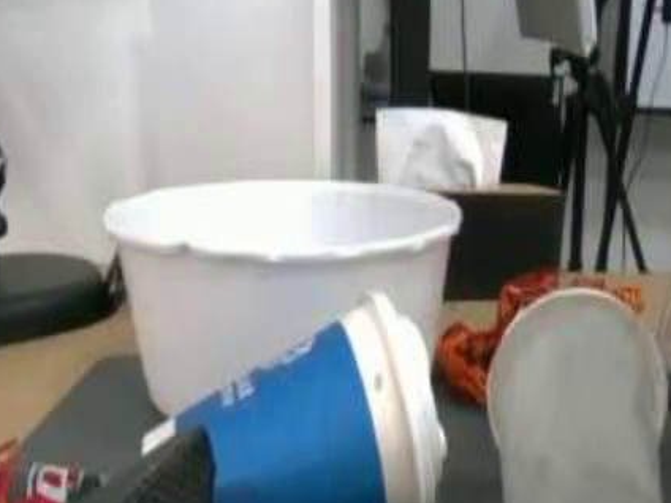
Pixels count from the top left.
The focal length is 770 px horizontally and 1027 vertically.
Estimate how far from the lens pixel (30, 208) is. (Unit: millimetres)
Close to 835 millimetres.
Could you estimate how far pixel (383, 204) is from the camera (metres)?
That's 0.601 metres.
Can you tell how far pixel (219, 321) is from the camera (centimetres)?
It's roughly 43.6 centimetres from the lens.
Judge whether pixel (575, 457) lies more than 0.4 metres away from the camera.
nope
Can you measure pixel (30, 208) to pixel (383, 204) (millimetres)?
Straight line: 410 millimetres.
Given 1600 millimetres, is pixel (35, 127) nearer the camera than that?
yep
